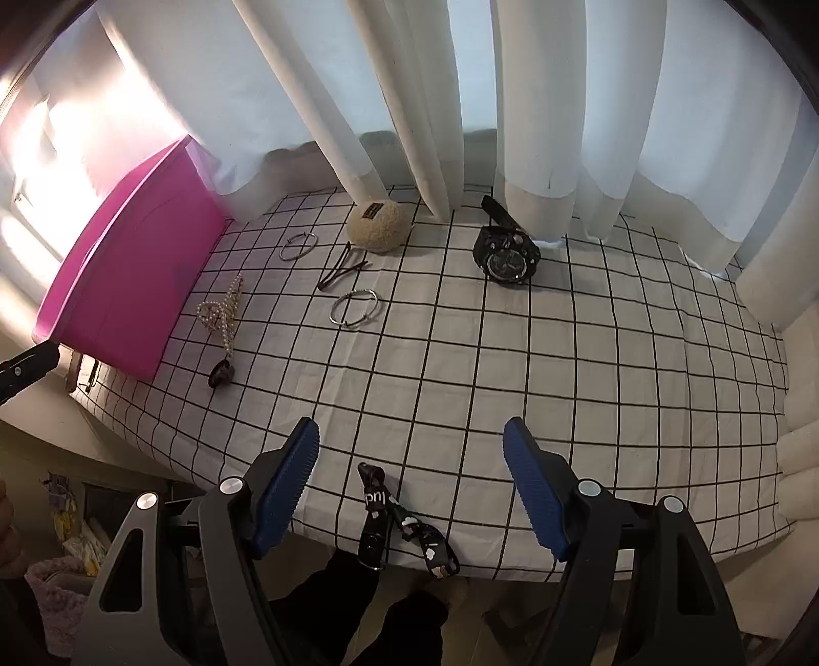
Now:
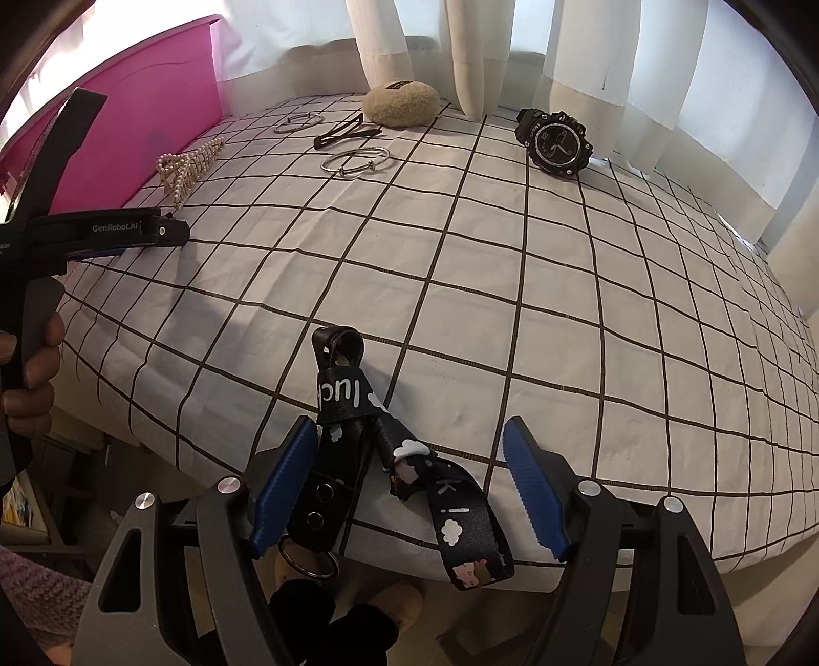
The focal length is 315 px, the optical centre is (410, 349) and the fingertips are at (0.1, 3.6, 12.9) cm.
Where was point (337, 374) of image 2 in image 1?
[373, 489]
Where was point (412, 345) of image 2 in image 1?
[407, 464]
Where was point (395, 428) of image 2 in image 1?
[402, 510]
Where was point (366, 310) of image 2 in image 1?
[381, 446]
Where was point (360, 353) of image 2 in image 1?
[383, 476]
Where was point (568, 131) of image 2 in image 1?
[515, 253]
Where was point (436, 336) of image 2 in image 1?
[419, 458]
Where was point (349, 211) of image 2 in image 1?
[359, 368]
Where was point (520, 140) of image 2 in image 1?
[476, 263]
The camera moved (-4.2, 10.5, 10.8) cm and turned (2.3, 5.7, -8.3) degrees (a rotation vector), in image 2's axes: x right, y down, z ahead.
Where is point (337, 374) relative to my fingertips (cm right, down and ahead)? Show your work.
Match in image 1: (373, 489)
Lens distortion: too large to triangulate
Estimated depth ≈ 11.2 cm
Right of the camera = (x − centre x) × depth ÷ focal length = (337 − 410) × 11.2 ÷ 315 = -2.6 cm
Down from the camera = (y − centre y) × depth ÷ focal length = (374 − 349) × 11.2 ÷ 315 = 0.9 cm
From the fingertips = (right, down, depth) − fingertips = (-2.6, 0.9, 11.2) − (0.1, 3.6, 12.9) = (-2.7, -2.7, -1.7) cm
Is that point where the fingertips would close? no
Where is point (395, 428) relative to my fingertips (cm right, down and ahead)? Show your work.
Match in image 1: (402, 510)
Lens distortion: too large to triangulate
Estimated depth ≈ 10.6 cm
Right of the camera = (x − centre x) × depth ÷ focal length = (395 − 410) × 10.6 ÷ 315 = -0.5 cm
Down from the camera = (y − centre y) × depth ÷ focal length = (428 − 349) × 10.6 ÷ 315 = 2.7 cm
From the fingertips = (right, down, depth) − fingertips = (-0.5, 2.7, 10.6) − (0.1, 3.6, 12.9) = (-0.6, -0.9, -2.3) cm
Is that point where the fingertips would close? maybe
